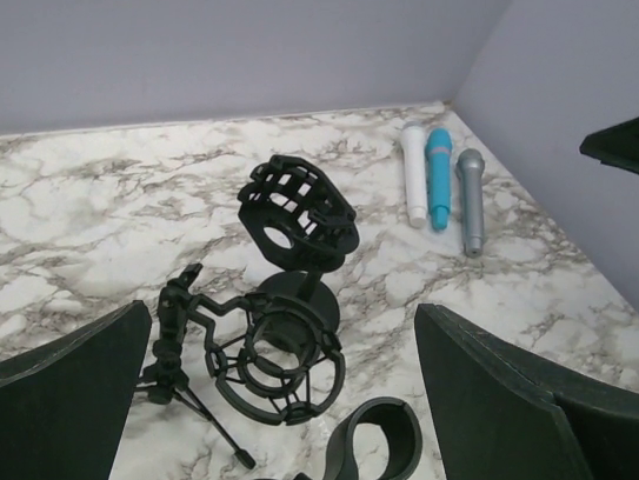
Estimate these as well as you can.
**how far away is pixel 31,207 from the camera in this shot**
547 mm

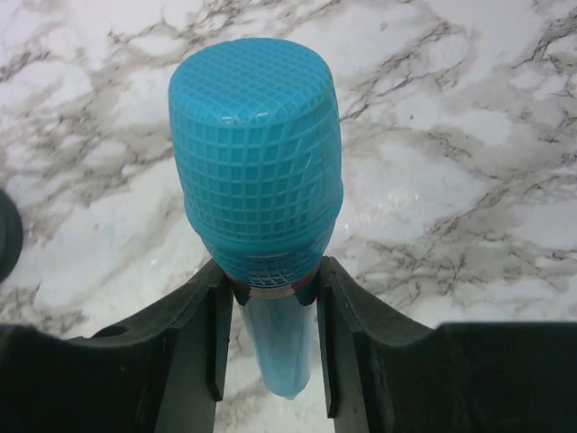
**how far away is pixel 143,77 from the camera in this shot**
325 mm

